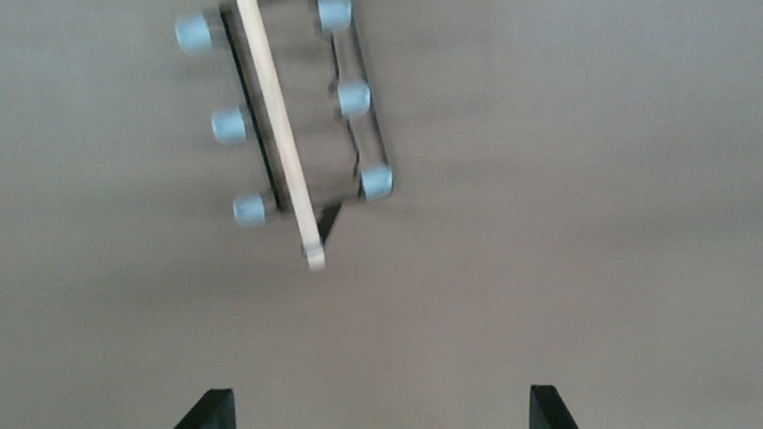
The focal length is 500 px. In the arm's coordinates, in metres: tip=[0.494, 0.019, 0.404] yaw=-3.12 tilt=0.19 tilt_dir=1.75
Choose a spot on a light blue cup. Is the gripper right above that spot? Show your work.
Light blue cup: pixel (333, 3)
Where the gripper would land: (395, 162)
Error right in the image ≈ -0.041 m
Error up in the image ≈ 0.152 m
Image right, in the arm's axes = (cos(yaw), sin(yaw)) = (cos(-3.12), sin(-3.12)) = (-1.000, -0.022)
Image up, in the arm's axes = (-sin(yaw), cos(yaw)) = (0.022, -1.000)
Move = error right × image right + error up × image up = -0.041 × (-1.000, -0.022) + 0.152 × (0.022, -1.000) = (0.044, -0.151) m
Goal = tip + move = (0.494, 0.019) + (0.044, -0.151) = (0.538, -0.132) m
Distance to move = √(0.044² + (-0.151)²) = 0.157 m
Lined up (within 0.02 m)? 0.157 ≥ 0.02, so no
